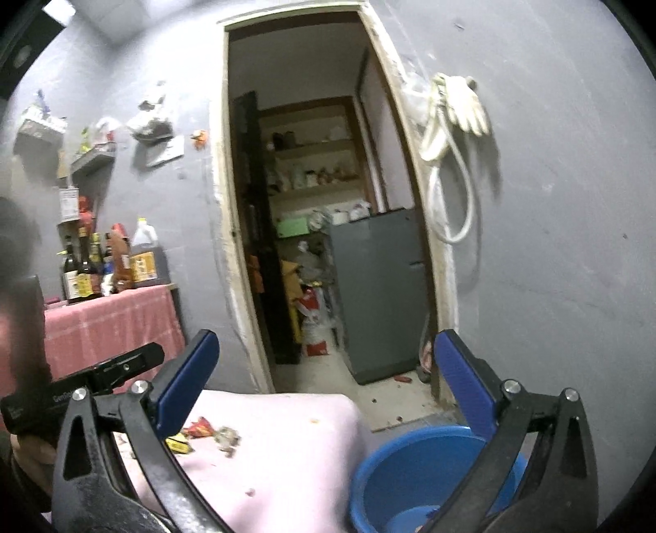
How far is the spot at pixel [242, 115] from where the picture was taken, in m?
1.578m.
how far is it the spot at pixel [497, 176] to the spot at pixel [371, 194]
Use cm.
145.4cm.
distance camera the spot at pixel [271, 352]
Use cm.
94.7cm.
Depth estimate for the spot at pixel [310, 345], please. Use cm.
172.0cm.
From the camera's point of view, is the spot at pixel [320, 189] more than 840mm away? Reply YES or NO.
YES.
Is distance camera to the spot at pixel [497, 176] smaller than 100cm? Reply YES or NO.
YES.
